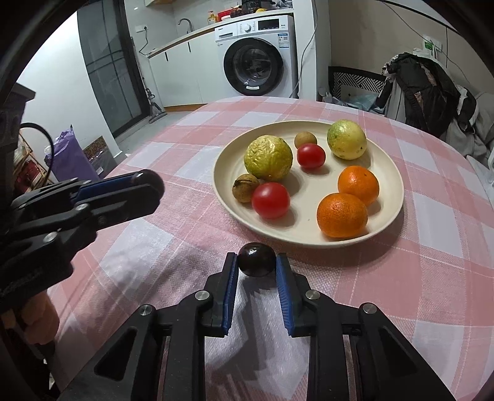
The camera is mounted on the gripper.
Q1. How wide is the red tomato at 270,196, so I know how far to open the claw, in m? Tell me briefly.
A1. About 0.030 m across.

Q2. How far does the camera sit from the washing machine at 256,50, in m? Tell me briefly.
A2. Depth: 1.101 m.

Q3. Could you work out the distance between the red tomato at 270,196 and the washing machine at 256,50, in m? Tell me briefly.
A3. Somewhere around 1.607 m.

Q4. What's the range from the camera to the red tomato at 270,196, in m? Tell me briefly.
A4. Around 0.143 m.

